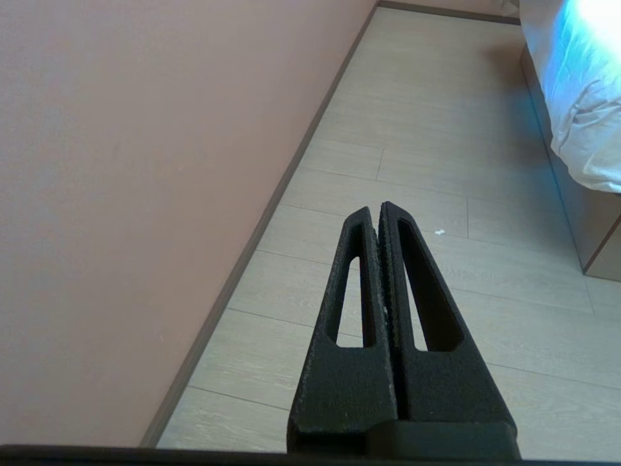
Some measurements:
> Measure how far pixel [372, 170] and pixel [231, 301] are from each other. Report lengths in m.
approx 0.653 meters
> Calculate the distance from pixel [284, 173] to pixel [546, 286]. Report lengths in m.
approx 0.782 meters
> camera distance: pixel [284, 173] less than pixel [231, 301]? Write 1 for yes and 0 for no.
0
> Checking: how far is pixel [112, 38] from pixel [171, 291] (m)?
They're about 0.394 meters apart.
